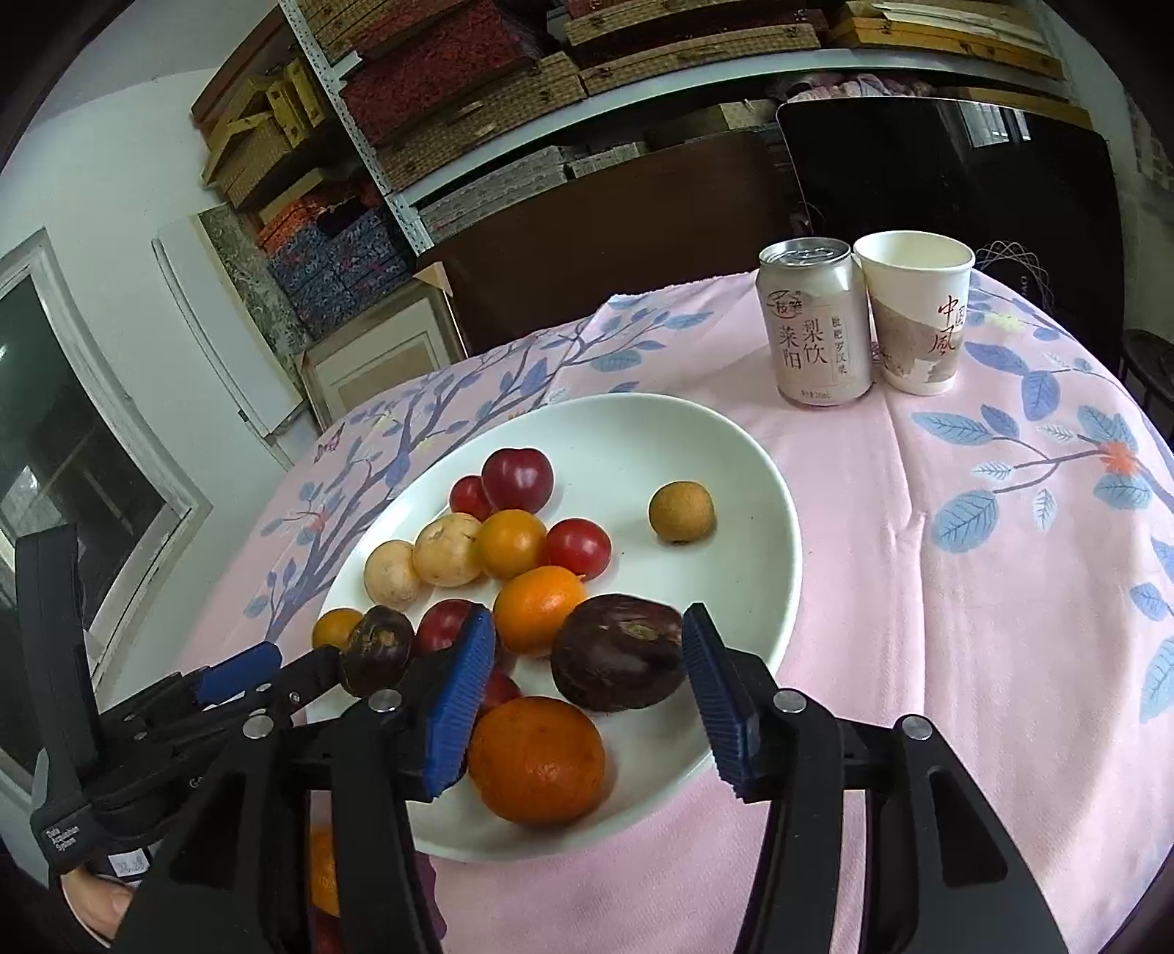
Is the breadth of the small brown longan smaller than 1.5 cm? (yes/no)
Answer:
No.
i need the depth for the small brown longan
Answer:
Approximately 19.4 cm.
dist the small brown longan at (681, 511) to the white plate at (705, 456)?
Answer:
Approximately 4.0 cm.
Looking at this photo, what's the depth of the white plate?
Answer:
Approximately 21.9 cm.
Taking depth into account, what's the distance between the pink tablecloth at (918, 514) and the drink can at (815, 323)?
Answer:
Approximately 11.1 cm.
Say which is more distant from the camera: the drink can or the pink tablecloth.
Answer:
The drink can.
